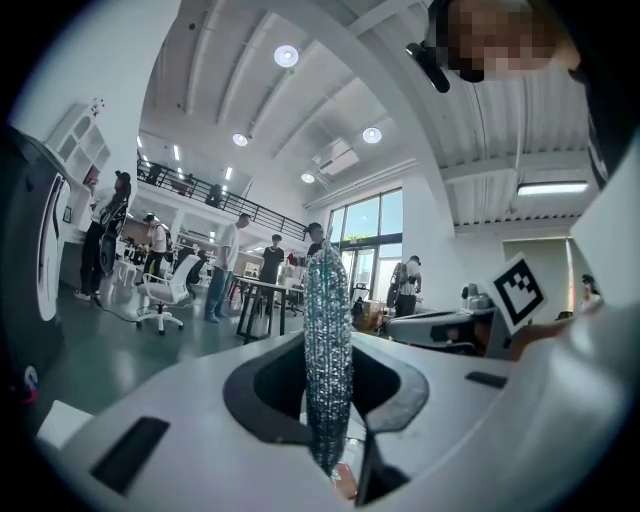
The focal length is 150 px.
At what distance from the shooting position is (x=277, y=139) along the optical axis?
166.97 inches

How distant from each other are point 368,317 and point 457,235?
2.783 m

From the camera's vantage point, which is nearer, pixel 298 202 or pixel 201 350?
pixel 201 350

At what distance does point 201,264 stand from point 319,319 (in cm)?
392.4

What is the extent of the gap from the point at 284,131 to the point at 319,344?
5743 millimetres

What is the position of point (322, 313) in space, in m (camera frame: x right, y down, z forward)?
(0.000, 0.030, 0.075)

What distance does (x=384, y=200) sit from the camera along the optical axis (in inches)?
170.91

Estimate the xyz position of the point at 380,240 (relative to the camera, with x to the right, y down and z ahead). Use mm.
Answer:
(1706, -442, 4202)

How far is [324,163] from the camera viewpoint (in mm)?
4101

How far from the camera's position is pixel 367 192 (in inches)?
175.78

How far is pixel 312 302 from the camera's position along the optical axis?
0.078 metres

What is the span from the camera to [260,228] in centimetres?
499.7

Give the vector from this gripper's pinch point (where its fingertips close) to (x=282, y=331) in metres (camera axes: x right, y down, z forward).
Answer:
(-0.486, 0.864, 1.549)

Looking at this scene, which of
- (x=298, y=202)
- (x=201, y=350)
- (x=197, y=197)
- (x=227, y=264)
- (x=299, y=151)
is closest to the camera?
(x=201, y=350)

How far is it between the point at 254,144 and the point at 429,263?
21.261 ft

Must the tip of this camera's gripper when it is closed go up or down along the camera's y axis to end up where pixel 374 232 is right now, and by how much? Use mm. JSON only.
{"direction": "up", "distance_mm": 760}

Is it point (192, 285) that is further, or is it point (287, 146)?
point (287, 146)

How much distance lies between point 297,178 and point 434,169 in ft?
17.355

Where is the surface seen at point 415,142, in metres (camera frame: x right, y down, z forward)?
(0.937, -1.139, 1.145)

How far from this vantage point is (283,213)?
561.8 centimetres

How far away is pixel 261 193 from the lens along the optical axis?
5024 mm

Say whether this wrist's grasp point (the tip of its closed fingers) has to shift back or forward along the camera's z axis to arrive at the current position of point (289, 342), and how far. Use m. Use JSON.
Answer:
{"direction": "back", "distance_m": 0.031}

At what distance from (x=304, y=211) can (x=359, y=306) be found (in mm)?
4410

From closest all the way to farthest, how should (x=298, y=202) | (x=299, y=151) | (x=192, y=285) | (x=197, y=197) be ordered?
(x=192, y=285) → (x=197, y=197) → (x=299, y=151) → (x=298, y=202)

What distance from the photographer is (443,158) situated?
1.387 meters

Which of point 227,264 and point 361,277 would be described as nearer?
point 227,264

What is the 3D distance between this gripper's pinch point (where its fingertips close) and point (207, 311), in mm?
2547
